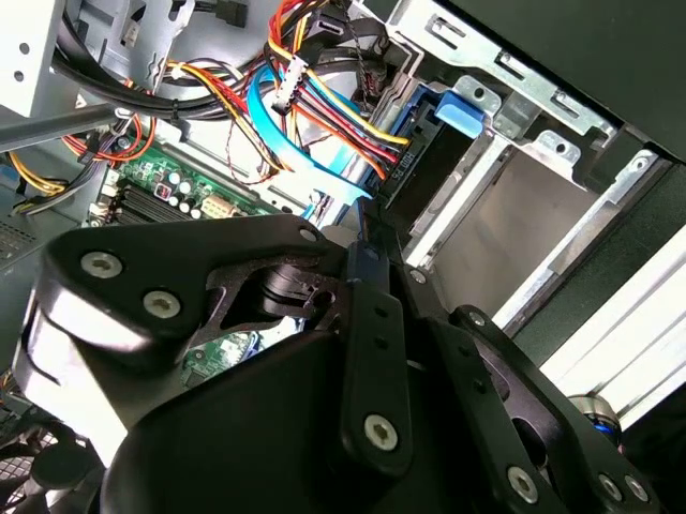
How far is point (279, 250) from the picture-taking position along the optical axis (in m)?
0.10

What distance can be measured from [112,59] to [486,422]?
0.27m

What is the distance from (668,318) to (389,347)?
1.255ft

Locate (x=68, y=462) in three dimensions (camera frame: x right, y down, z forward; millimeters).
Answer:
(-204, 155, 312)

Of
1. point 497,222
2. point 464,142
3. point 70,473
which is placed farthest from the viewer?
point 70,473

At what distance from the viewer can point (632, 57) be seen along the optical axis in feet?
0.41

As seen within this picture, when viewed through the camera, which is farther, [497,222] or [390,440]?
[497,222]

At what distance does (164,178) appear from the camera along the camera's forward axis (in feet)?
1.02

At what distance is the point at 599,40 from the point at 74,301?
148mm

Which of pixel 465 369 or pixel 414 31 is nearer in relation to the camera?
pixel 465 369

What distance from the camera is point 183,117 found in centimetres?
25.6

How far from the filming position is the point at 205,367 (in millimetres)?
387

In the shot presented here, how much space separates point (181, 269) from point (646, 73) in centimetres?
14.2

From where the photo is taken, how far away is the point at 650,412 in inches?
14.88

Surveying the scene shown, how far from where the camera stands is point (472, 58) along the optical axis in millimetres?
131

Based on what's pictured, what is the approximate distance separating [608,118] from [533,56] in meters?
0.03

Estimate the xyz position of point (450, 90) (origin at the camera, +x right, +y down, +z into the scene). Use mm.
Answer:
(38, -57, 145)

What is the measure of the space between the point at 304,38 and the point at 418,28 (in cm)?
10.8

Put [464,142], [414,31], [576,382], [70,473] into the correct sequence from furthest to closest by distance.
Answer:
[576,382]
[70,473]
[464,142]
[414,31]

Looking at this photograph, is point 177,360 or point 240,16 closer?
point 177,360

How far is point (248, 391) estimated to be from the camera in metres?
0.07

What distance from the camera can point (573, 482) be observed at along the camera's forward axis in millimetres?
82

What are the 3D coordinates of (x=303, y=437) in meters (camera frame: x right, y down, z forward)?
(-0.006, 0.029, 0.067)
